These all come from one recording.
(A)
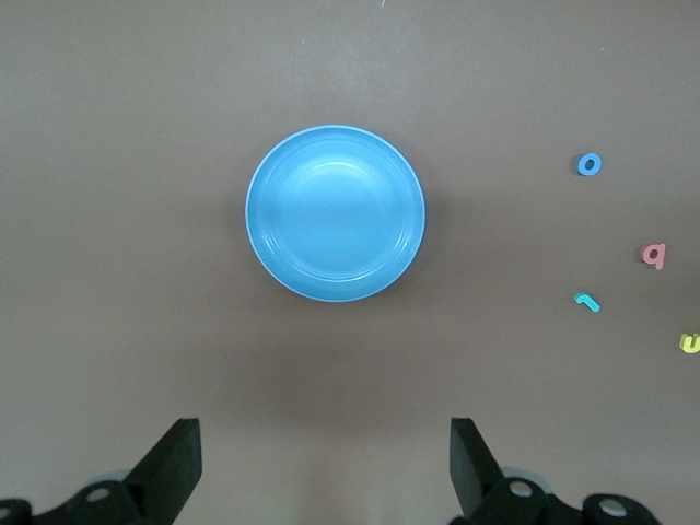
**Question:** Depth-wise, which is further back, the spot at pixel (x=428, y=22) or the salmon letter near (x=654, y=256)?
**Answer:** The salmon letter near (x=654, y=256).

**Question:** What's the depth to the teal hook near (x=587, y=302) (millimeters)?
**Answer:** ~517 mm.

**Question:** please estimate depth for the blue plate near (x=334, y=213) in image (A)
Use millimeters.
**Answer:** ~487 mm.

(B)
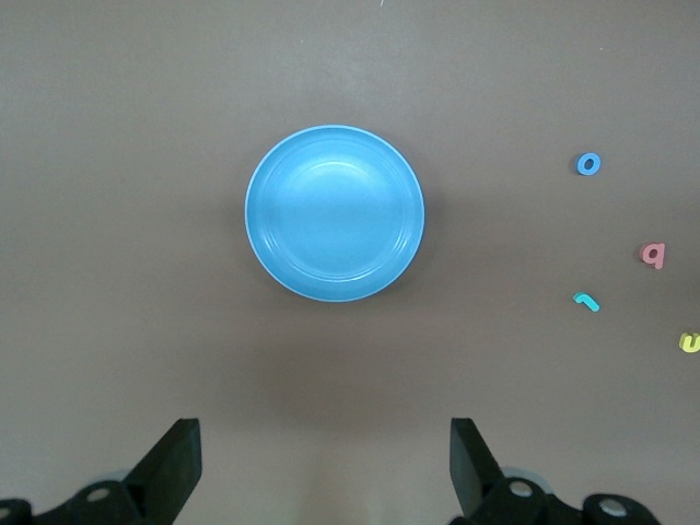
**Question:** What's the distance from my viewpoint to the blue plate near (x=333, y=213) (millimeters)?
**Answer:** ~487 mm.

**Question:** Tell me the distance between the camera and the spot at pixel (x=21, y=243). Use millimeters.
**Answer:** ~501 mm.

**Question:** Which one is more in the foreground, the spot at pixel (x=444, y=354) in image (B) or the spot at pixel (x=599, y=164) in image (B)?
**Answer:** The spot at pixel (x=599, y=164) in image (B).

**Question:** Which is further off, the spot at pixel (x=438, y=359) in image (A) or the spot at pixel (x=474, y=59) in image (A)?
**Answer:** The spot at pixel (x=438, y=359) in image (A).

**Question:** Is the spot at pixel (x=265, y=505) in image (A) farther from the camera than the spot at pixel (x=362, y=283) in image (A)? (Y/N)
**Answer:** Y.

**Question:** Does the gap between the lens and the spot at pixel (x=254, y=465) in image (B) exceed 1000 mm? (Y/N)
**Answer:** N.

